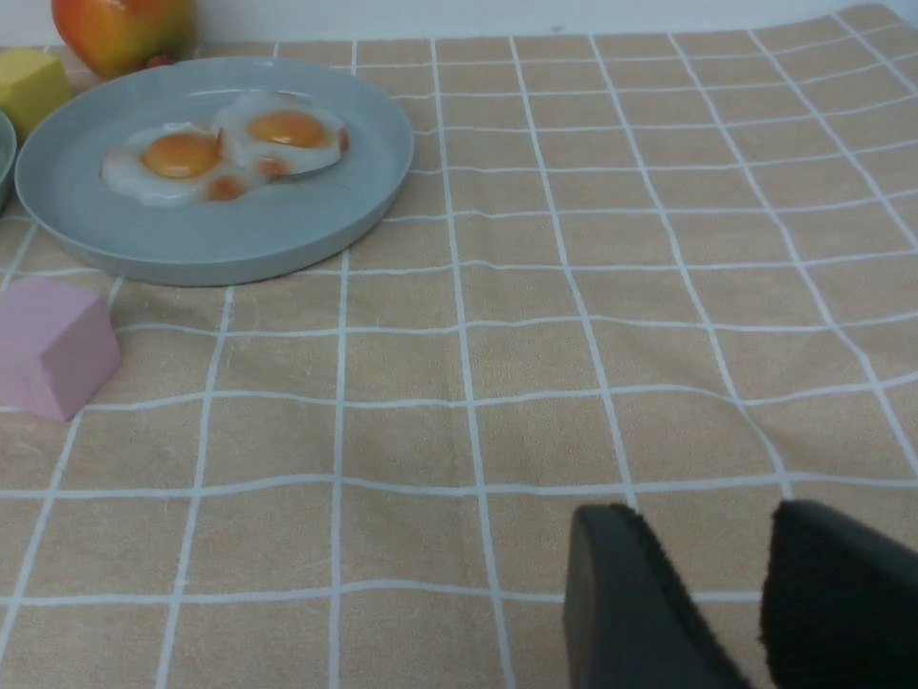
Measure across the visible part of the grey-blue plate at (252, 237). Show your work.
Physical size ≈ 18.6 cm
Edges: (16, 187), (413, 156)
Size in the image = √((413 − 16)² + (187 − 156)²) = 398 px
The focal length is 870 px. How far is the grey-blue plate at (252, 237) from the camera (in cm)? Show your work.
Depth = focal length × physical size / size in the image = 870 × 18.6 / 398 = 40.7 cm
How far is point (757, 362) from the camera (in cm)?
32.5
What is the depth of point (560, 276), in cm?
36.6
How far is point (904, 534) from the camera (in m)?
0.27
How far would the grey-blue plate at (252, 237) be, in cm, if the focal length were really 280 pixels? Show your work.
Depth = focal length × physical size / size in the image = 280 × 18.6 / 398 = 13.1 cm
